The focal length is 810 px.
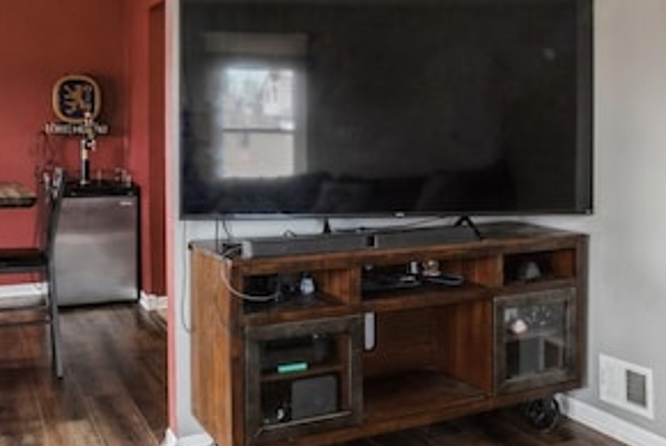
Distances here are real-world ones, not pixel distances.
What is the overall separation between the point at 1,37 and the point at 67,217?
1.48 m

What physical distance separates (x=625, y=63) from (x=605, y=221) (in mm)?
660

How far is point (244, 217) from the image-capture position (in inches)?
117

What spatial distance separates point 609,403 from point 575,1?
168 centimetres

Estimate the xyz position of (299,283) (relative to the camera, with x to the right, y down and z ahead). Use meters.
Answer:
(-0.11, 0.22, 3.02)

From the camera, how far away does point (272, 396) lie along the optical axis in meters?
2.84

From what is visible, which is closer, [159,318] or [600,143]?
[600,143]

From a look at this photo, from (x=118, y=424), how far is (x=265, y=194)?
1339mm

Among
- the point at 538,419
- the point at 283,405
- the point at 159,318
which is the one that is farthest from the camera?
the point at 159,318

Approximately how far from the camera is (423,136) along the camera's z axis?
312 centimetres

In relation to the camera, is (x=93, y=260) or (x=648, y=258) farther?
(x=93, y=260)

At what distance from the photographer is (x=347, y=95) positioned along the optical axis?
302 centimetres

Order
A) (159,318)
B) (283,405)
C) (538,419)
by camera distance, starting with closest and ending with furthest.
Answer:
1. (283,405)
2. (538,419)
3. (159,318)

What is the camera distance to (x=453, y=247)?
308 centimetres

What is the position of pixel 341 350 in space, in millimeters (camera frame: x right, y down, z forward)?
(37, 448, 2909)

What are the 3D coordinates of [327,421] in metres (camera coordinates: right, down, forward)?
(-0.01, 0.69, 2.89)

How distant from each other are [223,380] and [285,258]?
45 cm

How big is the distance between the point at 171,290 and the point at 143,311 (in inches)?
110

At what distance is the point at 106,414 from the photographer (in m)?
3.76

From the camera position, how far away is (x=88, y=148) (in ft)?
21.4

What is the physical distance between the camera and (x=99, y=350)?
16.1 feet

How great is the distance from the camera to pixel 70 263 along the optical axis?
5923mm

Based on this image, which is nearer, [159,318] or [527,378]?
[527,378]
